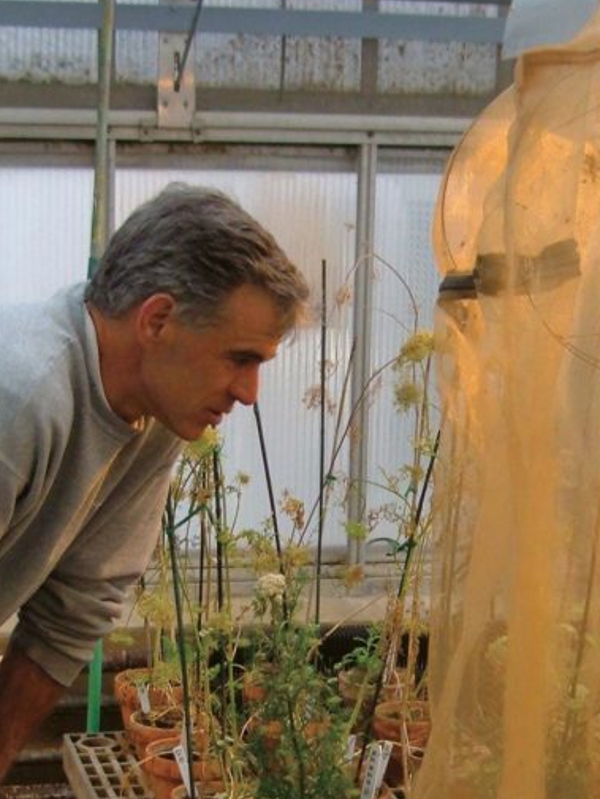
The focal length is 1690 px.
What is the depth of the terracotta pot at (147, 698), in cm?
358.6
